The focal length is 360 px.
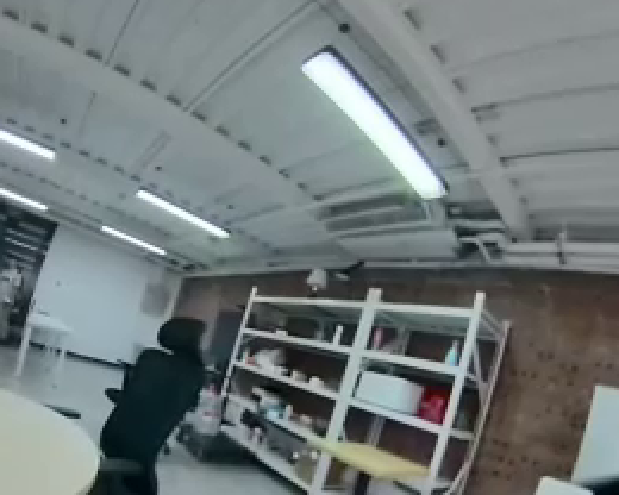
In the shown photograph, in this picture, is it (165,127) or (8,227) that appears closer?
(165,127)

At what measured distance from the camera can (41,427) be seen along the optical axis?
29.38 inches

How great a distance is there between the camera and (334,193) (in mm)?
3548

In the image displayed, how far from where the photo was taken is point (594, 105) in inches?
64.59

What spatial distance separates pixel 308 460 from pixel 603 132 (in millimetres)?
3089

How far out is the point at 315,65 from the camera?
1687 millimetres

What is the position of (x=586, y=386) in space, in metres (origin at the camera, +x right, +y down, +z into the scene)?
(1.928, 0.822, 1.956)

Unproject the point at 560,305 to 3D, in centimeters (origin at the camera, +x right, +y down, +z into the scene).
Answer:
(189.3, 32.8, 237.4)

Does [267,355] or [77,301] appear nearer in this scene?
[267,355]

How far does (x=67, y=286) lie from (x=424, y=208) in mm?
5431

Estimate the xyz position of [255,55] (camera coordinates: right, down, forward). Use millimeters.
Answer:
(-321, -1192, 2238)

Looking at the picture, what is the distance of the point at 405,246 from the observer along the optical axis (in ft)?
10.784

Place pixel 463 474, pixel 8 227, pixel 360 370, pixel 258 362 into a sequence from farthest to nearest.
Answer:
pixel 8 227 > pixel 258 362 > pixel 360 370 > pixel 463 474

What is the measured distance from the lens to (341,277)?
3538mm

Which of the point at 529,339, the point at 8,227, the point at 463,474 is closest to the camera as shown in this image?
the point at 463,474

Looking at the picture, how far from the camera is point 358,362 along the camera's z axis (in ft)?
9.023

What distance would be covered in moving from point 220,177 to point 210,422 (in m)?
2.547

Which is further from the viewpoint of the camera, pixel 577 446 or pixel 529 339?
pixel 529 339

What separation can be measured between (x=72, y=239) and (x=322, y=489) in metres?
5.479

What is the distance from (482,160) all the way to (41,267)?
617.9cm

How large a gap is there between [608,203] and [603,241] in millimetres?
513

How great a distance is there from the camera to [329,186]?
135.72 inches

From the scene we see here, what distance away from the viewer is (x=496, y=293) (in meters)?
2.801
